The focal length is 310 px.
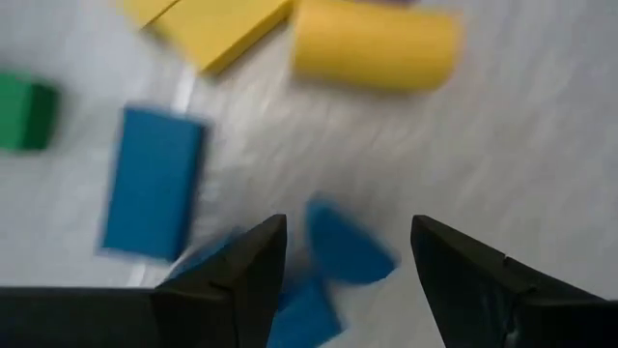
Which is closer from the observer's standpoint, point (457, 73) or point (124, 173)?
point (124, 173)

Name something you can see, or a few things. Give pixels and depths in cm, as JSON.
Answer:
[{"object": "blue half-round block", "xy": [343, 250], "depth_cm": 11.5}, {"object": "yellow cylinder", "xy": [376, 43], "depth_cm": 11.1}, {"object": "blue bar", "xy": [153, 184], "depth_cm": 12.1}]

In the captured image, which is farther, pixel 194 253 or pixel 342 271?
pixel 194 253

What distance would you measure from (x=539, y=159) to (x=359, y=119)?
93 mm

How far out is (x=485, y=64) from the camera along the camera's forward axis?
0.476 feet

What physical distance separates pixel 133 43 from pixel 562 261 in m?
0.229

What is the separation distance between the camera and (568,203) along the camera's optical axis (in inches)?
6.21

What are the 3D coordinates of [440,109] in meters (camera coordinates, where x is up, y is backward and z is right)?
(0.031, -0.145, 0.060)

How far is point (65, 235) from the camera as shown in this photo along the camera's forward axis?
13.3 centimetres

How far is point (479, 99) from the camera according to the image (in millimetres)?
147

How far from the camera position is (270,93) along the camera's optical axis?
13.6 centimetres

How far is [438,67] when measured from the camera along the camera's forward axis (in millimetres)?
115

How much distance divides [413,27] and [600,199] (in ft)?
0.452

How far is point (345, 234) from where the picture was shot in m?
0.115

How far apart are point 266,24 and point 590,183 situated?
0.176 m

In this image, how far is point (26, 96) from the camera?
4.48 inches

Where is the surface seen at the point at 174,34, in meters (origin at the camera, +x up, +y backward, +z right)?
(0.053, -0.116, -0.051)
